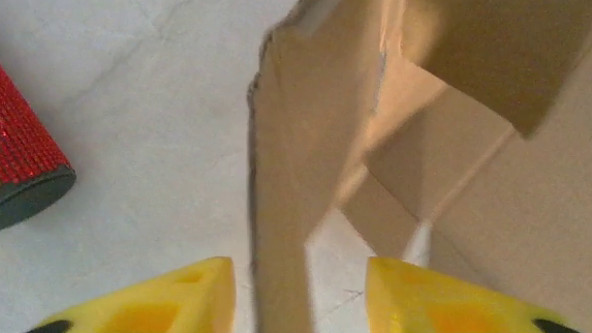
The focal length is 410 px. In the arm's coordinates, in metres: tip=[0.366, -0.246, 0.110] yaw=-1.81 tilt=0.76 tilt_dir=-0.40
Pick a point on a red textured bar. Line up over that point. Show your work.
Red textured bar: pixel (22, 171)
Spot straight below the gripper: (270, 265)
Error right in the image ≈ -0.091 m
Error up in the image ≈ 0.034 m
Image right, in the arm's axes = (cos(yaw), sin(yaw)) = (cos(-1.81), sin(-1.81)) = (-0.237, -0.972)
Image up, in the arm's axes = (-sin(yaw), cos(yaw)) = (0.972, -0.237)
Move = error right × image right + error up × image up = -0.091 × (-0.237, -0.972) + 0.034 × (0.972, -0.237) = (0.055, 0.080) m
Target = tip + move = (0.366, -0.246) + (0.055, 0.080) = (0.421, -0.166) m
Length of the move = √(0.055² + 0.080²) = 0.097 m
Lined up before the move (within 0.02 m)? 0.097 ≥ 0.02, so no
